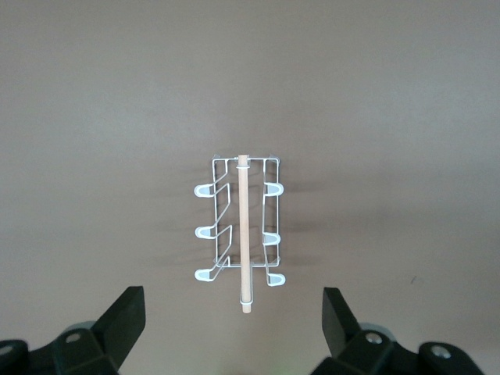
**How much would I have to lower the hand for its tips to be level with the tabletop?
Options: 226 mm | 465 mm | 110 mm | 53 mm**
465 mm

